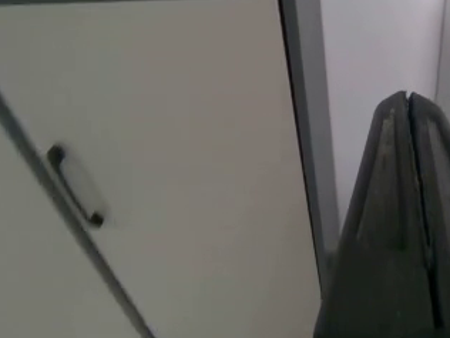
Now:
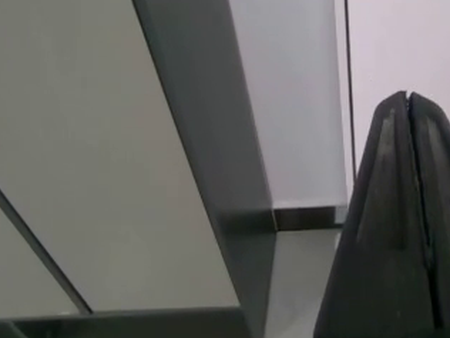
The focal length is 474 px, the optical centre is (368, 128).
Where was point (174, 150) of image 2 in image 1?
[301, 229]
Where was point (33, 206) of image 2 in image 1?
[139, 280]
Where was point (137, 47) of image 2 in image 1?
[287, 134]
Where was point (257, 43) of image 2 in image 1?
[349, 93]
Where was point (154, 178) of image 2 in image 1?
[273, 255]
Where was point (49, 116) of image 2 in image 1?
[176, 198]
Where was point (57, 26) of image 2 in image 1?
[205, 114]
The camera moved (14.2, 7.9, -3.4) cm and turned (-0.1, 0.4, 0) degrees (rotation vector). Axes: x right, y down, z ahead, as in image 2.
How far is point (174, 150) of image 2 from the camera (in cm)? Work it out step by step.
In image 1: (301, 229)
Lens distortion: small
Without the rotation = (301, 229) rotated by (0.1, -0.4, 0) degrees = (298, 228)
Parallax in x = 298 - 174 = 124 px
Pixels from centre = 298 - 368 = -70 px
Depth = (focal length * move right - pixels from centre * move ahead) / parallax = (474 * 14.2 - (-70) * (-3.4)) / 124 = (6730.8 - 238) / 124 = 6492.8 / 124 = 52.4 cm
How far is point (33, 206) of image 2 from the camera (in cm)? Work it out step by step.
In image 1: (139, 280)
Lens distortion: small
Without the rotation = (139, 280) rotated by (0.1, -0.4, 0) degrees = (135, 280)
Parallax in x = 135 - 33 = 102 px
Pixels from centre = 135 - 368 = -233 px
Depth = (focal length * move right - pixels from centre * move ahead) / parallax = (474 * 14.2 - (-233) * (-3.4)) / 102 = (6730.8 - 792.2) / 102 = 5938.6 / 102 = 58.2 cm
